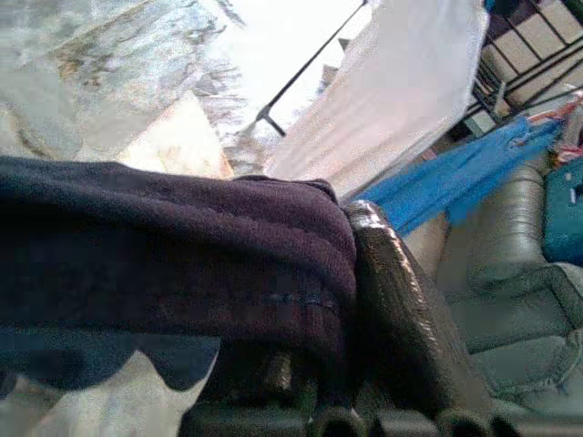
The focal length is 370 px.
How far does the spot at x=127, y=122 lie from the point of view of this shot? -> 102.0 centimetres
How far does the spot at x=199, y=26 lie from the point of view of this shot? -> 139.7 centimetres
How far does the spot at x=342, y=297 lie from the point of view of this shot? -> 6.1 centimetres
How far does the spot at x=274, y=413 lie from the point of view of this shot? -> 6.5 centimetres
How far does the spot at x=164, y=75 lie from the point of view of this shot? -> 117.9 centimetres
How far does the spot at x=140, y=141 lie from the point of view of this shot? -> 101.7 centimetres
